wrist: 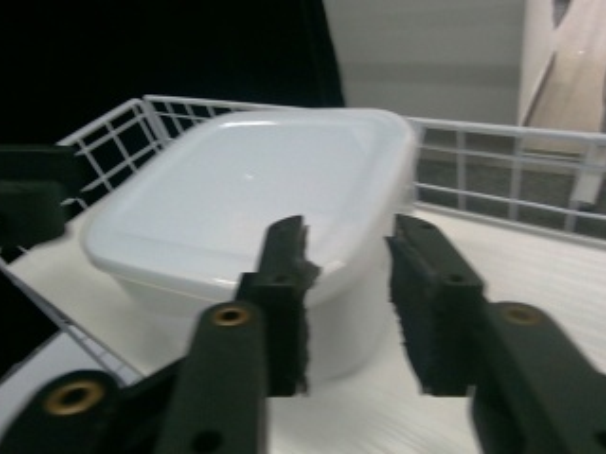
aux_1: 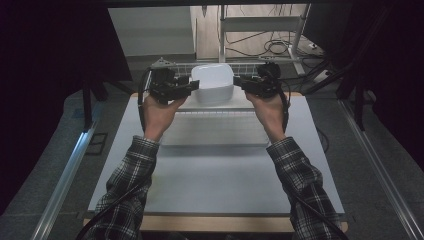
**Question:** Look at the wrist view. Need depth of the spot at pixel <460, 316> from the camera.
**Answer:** The spot at pixel <460, 316> sits about 75 mm away.

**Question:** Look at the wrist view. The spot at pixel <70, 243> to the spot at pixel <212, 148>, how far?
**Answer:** It comes to 151 mm.

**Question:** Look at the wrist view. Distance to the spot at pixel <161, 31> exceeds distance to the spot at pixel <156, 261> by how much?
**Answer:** The spot at pixel <161, 31> is farther by 983 mm.

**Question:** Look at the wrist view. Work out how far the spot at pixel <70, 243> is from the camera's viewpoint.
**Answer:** Maybe 287 mm.

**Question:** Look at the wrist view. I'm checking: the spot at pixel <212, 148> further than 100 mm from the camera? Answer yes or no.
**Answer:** yes

